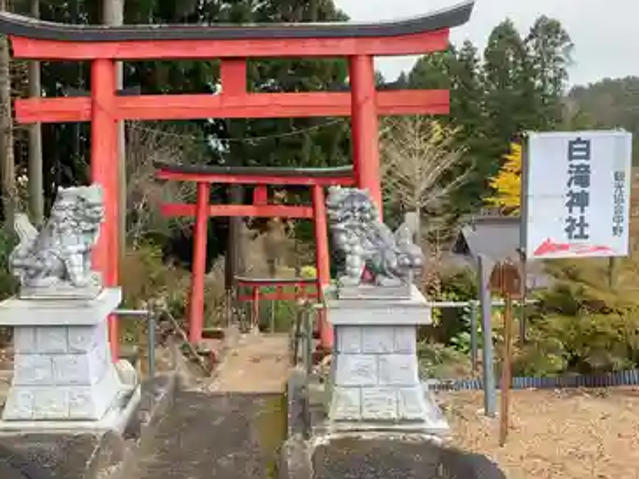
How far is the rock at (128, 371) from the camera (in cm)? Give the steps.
Opposite edges: (121, 358), (134, 387)
True size: about 28.6 cm
Apparent size = sqrt((134 - 121)^2 + (387 - 358)^2) = 32 px
Focal length: about 710 px
Distance from the camera = focal length * true size / apparent size = 710 * 28.6 / 32 = 634.6 cm
